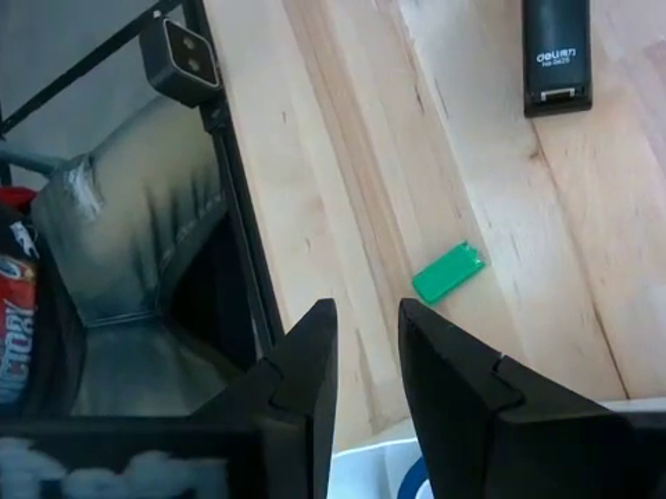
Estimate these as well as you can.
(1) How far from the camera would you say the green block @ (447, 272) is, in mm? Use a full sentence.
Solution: From the viewpoint of this photo, the green block @ (447, 272) is 246 mm away.
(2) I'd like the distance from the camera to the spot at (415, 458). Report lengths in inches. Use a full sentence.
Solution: The z-distance from the camera to the spot at (415, 458) is 10.3 in.
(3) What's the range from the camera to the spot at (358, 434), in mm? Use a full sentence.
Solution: The depth of the spot at (358, 434) is 280 mm.
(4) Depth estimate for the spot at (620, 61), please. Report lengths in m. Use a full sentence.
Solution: From the viewpoint of this photo, the spot at (620, 61) is 0.230 m away.
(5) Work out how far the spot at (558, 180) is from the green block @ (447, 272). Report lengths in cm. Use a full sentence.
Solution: distance from the spot at (558, 180) to the green block @ (447, 272) is roughly 7.6 cm
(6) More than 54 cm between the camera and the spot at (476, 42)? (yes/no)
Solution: No
